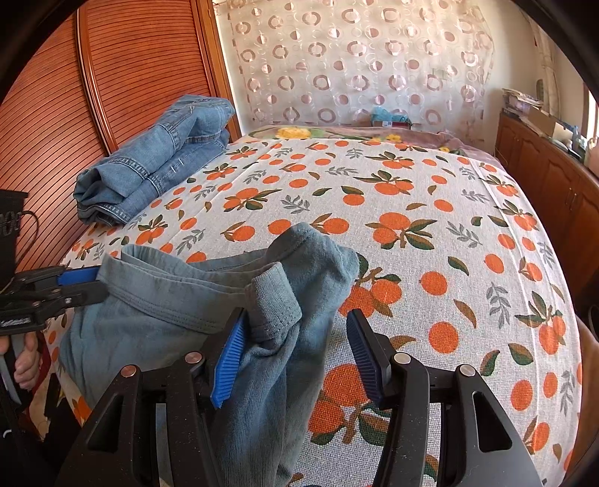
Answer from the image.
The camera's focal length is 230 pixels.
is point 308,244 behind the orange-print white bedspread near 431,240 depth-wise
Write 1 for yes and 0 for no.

0

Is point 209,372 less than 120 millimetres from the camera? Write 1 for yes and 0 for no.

1

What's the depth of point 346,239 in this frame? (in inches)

7.7 inches.

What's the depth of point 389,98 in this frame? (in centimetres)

147.0 centimetres.

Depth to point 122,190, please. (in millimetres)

244 millimetres.

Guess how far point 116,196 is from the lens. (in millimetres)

248 millimetres.

